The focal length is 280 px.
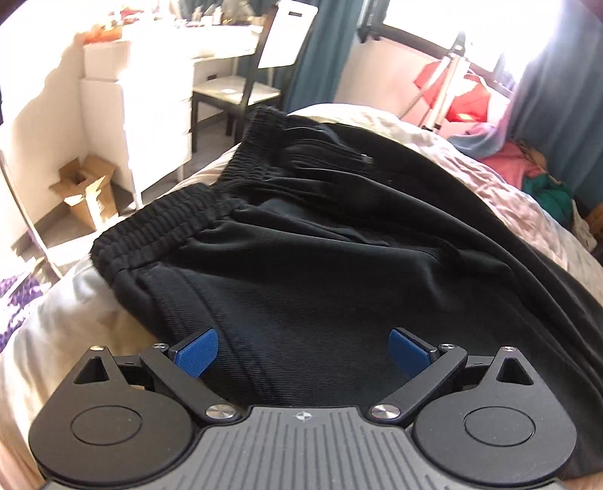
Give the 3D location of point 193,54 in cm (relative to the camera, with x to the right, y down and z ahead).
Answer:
(-45.0, -85.0, 85.7)

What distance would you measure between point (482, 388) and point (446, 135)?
5.124ft

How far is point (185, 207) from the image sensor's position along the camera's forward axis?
0.243 meters

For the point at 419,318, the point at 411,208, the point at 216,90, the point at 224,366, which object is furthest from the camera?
the point at 216,90

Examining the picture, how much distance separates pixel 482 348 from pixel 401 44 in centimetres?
180.5

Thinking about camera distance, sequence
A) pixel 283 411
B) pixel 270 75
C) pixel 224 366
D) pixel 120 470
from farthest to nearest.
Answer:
pixel 270 75
pixel 224 366
pixel 283 411
pixel 120 470

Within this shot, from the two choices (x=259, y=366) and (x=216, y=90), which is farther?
(x=216, y=90)

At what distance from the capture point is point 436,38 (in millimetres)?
1194

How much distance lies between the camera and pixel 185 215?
9.45 inches

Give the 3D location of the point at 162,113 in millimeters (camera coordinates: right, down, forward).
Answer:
(-569, -604, 926)

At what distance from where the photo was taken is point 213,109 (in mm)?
1712

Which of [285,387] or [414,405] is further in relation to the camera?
[285,387]

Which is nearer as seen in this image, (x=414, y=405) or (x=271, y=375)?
(x=414, y=405)

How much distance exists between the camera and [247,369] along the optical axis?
18.1 cm

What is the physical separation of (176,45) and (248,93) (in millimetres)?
438

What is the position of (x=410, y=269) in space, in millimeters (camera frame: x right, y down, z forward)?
(108, 7, 270)

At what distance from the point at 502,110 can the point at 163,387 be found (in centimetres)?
184.9

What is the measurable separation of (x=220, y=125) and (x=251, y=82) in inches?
34.53

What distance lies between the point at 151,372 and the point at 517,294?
1.325ft

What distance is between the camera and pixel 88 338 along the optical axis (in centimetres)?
19.3

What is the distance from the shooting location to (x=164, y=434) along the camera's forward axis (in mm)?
48

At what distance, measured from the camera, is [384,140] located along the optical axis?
0.410 meters

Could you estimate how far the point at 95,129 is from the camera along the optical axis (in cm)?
89.2
